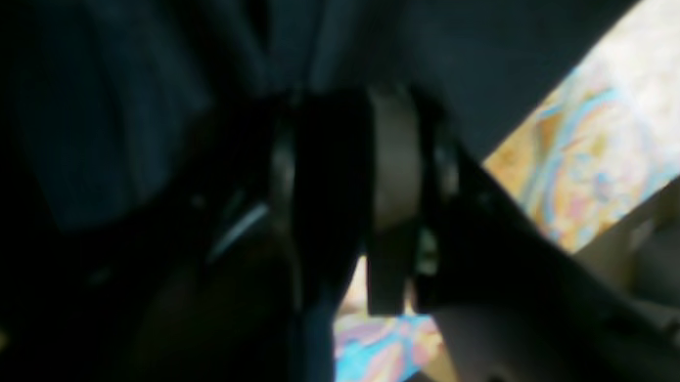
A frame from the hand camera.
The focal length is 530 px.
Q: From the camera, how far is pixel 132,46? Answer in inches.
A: 4.3 inches
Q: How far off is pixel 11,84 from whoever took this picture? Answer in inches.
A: 4.0 inches
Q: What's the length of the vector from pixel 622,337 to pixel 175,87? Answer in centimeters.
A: 9.6 centimeters
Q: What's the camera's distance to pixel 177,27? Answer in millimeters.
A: 113 millimeters
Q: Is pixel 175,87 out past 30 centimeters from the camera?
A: No
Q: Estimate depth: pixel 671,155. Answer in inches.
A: 10.4 inches
